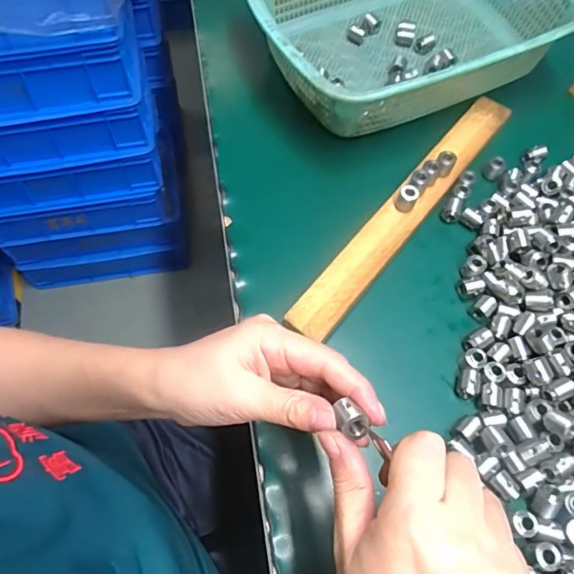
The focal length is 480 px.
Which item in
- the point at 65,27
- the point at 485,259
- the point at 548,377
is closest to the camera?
the point at 548,377

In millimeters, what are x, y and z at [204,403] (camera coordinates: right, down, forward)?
(-44, 63, 252)

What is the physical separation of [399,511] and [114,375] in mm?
176

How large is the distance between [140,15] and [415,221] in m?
0.869

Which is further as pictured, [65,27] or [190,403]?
[65,27]

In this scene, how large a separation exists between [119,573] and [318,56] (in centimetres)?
49.5

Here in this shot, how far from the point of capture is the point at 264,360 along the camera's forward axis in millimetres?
257

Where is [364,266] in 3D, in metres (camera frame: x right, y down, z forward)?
(0.062, -0.016, 0.391)

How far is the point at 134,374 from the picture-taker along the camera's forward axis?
0.276 metres

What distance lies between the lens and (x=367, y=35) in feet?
1.784

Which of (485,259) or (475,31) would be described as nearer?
(485,259)

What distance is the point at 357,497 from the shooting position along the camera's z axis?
0.223m

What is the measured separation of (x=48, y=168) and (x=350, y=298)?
0.726m

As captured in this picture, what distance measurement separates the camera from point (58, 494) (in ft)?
0.771

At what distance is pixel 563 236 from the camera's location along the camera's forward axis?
1.305 ft

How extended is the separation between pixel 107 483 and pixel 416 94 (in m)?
0.400

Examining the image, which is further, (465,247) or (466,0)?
(466,0)

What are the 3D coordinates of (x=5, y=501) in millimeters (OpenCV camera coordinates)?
(-130, 99, 214)

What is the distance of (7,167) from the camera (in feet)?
2.796

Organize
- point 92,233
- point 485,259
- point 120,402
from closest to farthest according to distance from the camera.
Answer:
point 120,402, point 485,259, point 92,233

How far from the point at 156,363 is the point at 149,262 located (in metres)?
0.987

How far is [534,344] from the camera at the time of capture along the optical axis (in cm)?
35.9

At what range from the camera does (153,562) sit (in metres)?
0.252
